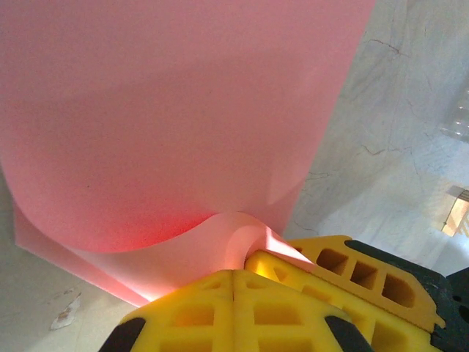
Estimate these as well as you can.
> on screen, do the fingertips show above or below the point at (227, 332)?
above
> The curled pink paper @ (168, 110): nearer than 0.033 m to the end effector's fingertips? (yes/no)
no
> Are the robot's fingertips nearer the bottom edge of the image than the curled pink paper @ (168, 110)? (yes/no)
yes
